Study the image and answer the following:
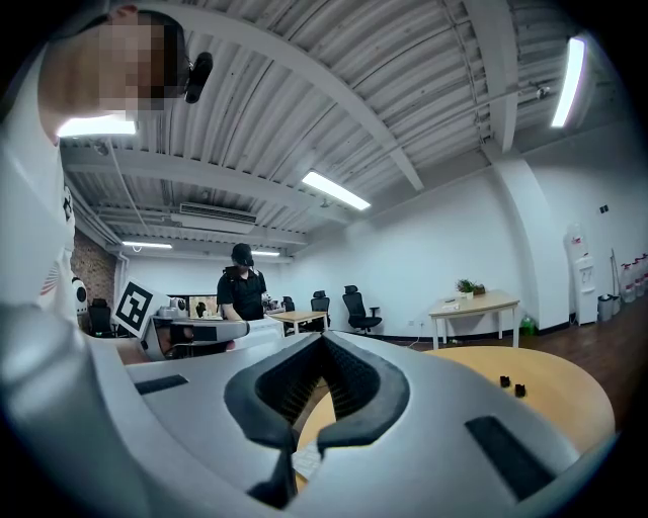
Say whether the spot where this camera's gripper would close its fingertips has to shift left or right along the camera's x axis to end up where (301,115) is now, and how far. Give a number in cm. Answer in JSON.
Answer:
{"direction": "left", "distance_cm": 22.2}

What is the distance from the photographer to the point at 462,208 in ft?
6.279

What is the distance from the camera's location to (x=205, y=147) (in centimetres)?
138.2

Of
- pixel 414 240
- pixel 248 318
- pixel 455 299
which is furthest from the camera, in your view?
pixel 414 240

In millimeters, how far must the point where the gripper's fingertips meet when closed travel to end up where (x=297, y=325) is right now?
2670

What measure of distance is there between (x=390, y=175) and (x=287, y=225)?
2.773 meters

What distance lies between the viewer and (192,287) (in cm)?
372.9

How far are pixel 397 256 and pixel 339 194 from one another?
1672mm

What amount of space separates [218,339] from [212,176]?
2.329m

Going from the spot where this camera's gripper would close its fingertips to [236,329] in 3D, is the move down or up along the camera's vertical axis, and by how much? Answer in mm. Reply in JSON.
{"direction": "down", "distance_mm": 52}

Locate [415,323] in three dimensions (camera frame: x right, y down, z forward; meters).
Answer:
(1.699, 1.211, 2.410)

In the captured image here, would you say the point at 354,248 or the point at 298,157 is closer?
the point at 298,157

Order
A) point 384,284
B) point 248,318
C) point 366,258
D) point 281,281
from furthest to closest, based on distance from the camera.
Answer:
point 281,281 → point 366,258 → point 384,284 → point 248,318

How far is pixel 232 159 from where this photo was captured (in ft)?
5.667

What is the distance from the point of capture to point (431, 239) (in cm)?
230.1

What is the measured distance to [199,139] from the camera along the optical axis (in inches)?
50.45

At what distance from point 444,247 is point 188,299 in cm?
648.4

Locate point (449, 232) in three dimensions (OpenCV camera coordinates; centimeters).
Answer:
(208.9, -40.3, 209.0)

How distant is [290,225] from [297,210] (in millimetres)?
785

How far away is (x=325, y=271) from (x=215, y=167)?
338.7 centimetres

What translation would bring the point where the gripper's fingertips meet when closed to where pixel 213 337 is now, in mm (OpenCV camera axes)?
(-141, 57, 63)

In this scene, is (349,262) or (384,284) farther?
(349,262)

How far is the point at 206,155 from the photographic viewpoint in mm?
1498

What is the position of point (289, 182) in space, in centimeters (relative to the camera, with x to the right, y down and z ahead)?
(-56.1, -126.5, 244.2)

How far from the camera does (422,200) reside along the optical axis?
94.48 inches

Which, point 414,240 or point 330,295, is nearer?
point 414,240

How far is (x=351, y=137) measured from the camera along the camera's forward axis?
1.662 meters
